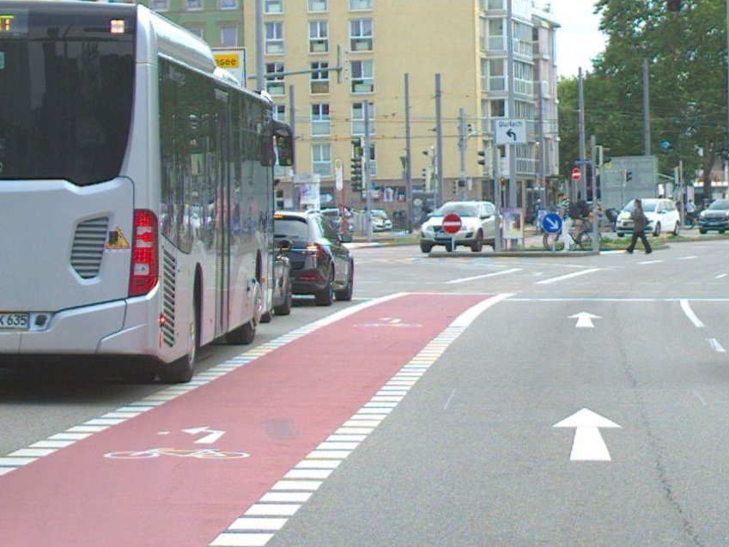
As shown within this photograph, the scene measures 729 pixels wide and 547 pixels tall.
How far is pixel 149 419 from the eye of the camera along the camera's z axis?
70.8ft

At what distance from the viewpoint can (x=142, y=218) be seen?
23091 millimetres

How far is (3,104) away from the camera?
23.2m

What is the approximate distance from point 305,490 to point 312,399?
775 centimetres

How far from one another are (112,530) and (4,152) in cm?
950

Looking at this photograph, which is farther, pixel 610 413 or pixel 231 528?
pixel 610 413

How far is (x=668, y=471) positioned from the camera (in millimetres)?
17372

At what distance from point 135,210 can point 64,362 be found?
79.9 inches

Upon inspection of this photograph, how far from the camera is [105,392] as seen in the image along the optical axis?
24762 millimetres

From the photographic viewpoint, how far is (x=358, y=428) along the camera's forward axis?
20.7m

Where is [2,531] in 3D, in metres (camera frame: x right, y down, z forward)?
(-1.72, 1.21, 14.08)

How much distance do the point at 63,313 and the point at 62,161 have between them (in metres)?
1.19

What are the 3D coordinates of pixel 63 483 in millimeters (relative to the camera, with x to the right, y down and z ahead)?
(-1689, 1166, 16585)

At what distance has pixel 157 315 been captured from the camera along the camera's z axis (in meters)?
23.1

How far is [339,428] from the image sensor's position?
67.8 ft

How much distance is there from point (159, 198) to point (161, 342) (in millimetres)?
1121

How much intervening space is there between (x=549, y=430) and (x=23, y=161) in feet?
17.0

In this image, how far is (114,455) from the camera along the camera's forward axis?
18.4 meters

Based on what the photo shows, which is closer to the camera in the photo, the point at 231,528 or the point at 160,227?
the point at 231,528

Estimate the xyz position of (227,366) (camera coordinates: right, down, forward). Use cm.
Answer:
(-134, 89, 2875)
